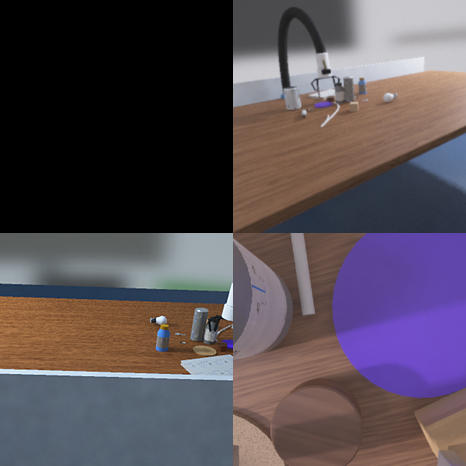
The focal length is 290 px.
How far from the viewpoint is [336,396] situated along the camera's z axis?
0.133m

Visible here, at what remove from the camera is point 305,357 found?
0.157 m

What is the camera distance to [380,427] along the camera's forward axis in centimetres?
15.8

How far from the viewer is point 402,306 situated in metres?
0.151

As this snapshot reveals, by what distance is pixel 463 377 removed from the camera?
5.99 inches

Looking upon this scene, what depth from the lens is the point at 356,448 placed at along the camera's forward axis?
0.134 metres

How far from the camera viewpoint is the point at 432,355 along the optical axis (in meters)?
0.152

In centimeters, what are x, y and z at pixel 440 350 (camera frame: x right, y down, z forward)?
(4.7, 0.1, 15.2)

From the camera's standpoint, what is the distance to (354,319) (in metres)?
0.151

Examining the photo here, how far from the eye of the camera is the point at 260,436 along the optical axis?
155 mm

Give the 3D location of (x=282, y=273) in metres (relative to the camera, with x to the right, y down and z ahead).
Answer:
(-0.035, -0.040, 0.155)

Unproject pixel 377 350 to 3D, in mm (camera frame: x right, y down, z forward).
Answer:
(15, 1, 152)
